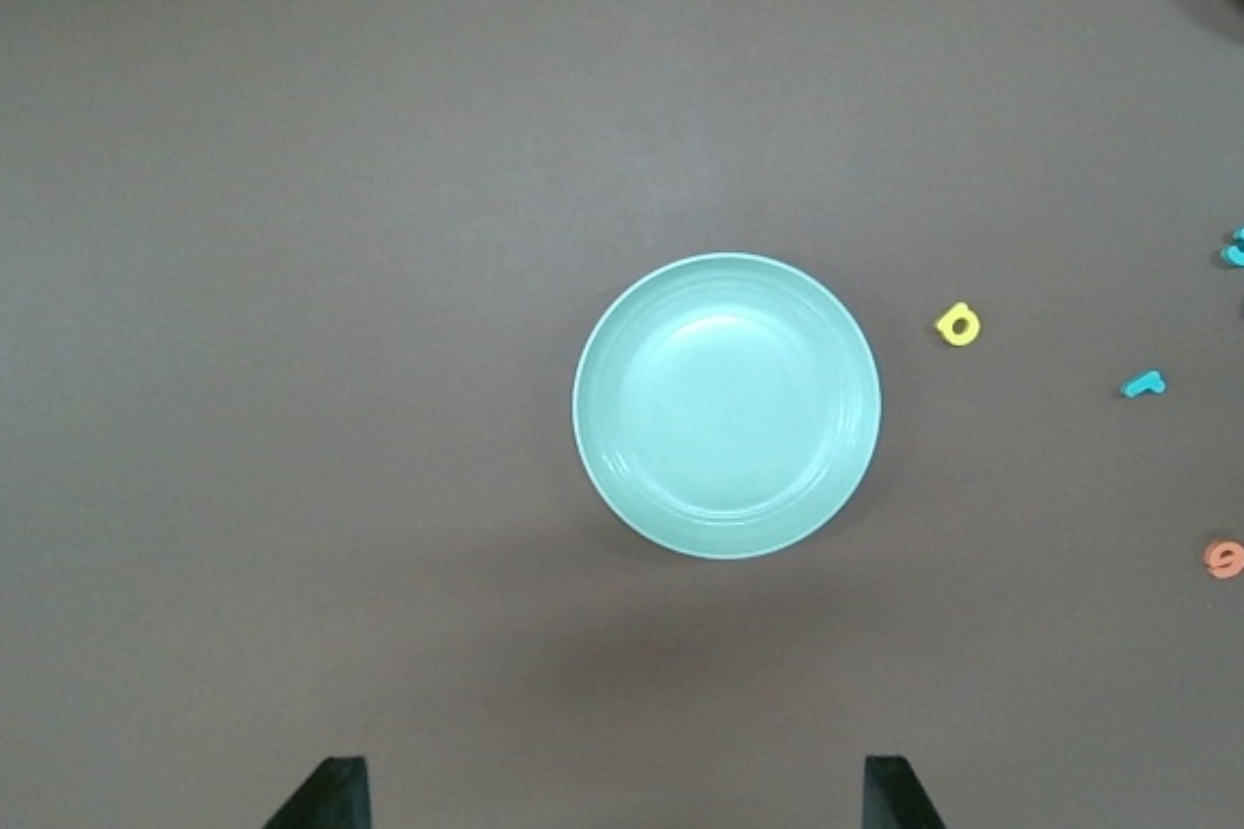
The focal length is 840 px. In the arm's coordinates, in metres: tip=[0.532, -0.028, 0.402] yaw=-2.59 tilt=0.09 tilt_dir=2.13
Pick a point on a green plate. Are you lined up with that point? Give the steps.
Green plate: at (726, 409)
Going straight down, the gripper lands at: (656, 442)
Error right in the image ≈ 0.048 m
Error up in the image ≈ 0.022 m
Image right, in the arm's axes = (cos(yaw), sin(yaw)) = (cos(-2.59), sin(-2.59)) = (-0.852, -0.524)
Image up, in the arm's axes = (-sin(yaw), cos(yaw)) = (0.524, -0.852)
Move = error right · image right + error up · image up = 0.048 · (-0.852, -0.524) + 0.022 · (0.524, -0.852) = (-0.029, -0.044) m
New position = tip + move = (0.532, -0.028) + (-0.029, -0.044) = (0.503, -0.072) m
Length of the move = √((-0.029)² + (-0.044)²) = 0.053 m
Lined up (within 0.02 m)? 0.053 ≥ 0.02, so no
